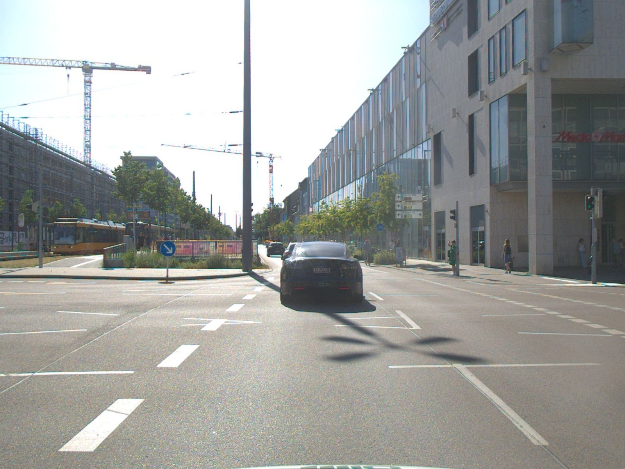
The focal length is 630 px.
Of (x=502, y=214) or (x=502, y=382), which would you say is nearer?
(x=502, y=382)

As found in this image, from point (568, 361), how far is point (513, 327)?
298 cm

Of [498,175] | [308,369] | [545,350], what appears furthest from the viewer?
[498,175]

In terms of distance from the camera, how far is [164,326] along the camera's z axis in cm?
1082

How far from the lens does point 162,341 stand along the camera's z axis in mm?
9215

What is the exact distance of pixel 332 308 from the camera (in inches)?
539

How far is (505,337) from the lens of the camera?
9.69 m

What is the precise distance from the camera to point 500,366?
7.44 metres

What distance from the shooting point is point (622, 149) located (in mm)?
34293

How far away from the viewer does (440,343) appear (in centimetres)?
902

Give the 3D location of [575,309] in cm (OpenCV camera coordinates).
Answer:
(562, 153, 1347)

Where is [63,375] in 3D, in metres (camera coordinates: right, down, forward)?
(-2.76, 1.48, 7.01)

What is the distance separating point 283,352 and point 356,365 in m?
1.19

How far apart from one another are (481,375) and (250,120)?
82.1 ft

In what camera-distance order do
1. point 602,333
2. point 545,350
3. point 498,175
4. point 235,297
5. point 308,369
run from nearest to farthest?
point 308,369, point 545,350, point 602,333, point 235,297, point 498,175

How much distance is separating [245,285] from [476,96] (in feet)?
75.1

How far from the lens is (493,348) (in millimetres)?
8658

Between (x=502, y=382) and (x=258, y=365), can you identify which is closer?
(x=502, y=382)

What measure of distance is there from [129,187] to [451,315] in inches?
1075

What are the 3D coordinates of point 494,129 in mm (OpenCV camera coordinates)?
(10426, -5696, 35956)

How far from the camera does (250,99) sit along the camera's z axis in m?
30.7

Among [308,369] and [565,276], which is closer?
[308,369]

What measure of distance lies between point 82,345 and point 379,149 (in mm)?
60416
